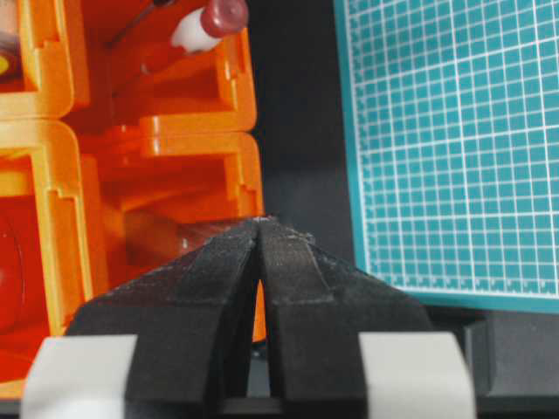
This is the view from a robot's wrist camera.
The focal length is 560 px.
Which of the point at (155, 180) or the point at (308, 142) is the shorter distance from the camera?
The point at (155, 180).
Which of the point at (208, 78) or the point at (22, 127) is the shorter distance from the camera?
The point at (22, 127).
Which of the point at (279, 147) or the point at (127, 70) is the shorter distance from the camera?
The point at (127, 70).
